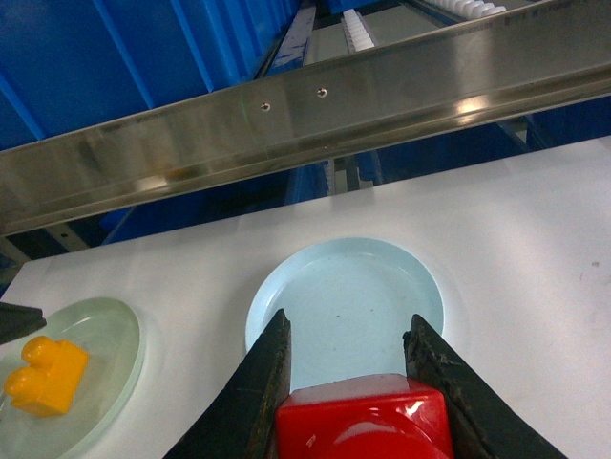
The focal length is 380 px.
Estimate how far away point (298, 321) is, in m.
0.38
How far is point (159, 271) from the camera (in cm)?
49.6
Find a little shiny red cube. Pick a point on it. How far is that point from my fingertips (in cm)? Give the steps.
Where the fingertips would meet: at (346, 323), depth ≈ 10.1 cm
Little shiny red cube: at (364, 419), depth ≈ 6.7 cm
Ahead = object depth - fingertip depth = 6.7 - 10.1 = -3.4 cm
Right of the fingertips ≈ 0.0 cm
Down from the fingertips ≈ 0.9 cm
Distance = √(ahead² + right² + down²) = √((-3.4)² + 0.0² + 0.9²) = 3.5 cm
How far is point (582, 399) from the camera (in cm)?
27.9
